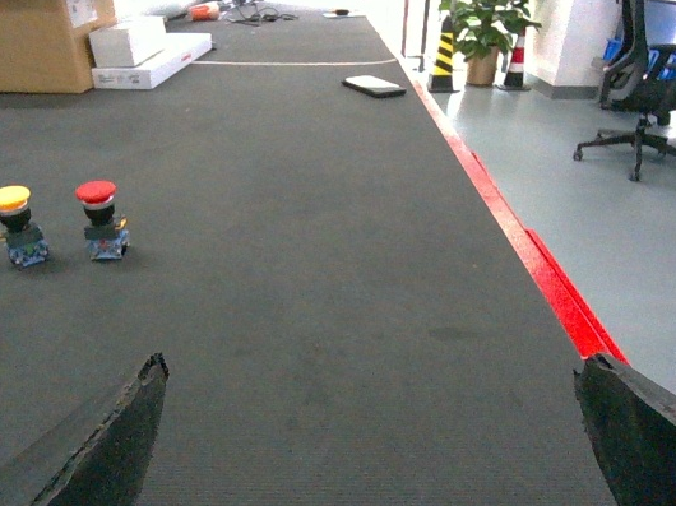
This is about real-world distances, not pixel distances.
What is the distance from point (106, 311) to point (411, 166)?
0.497 meters

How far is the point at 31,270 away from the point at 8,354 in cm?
12.8

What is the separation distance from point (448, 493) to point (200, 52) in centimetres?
146.8

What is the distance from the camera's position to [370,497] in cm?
31.1

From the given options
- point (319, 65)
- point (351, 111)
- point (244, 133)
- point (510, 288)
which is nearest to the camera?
point (510, 288)

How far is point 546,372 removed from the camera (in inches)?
15.94

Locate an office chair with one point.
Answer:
(643,96)

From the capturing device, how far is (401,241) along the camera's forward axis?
0.584 m

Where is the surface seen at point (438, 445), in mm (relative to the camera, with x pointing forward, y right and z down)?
(344, 67, 129)

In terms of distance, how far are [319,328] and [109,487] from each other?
0.366 metres

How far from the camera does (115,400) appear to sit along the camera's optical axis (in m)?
0.082

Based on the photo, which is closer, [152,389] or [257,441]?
[152,389]

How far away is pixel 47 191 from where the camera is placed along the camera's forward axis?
2.210 ft

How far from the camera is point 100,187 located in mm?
499

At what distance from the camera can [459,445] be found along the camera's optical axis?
0.344 meters

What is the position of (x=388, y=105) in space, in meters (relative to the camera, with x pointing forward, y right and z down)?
(1.067, 0.104, -0.308)

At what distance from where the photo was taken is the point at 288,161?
797 millimetres

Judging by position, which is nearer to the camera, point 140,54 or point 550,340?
point 550,340
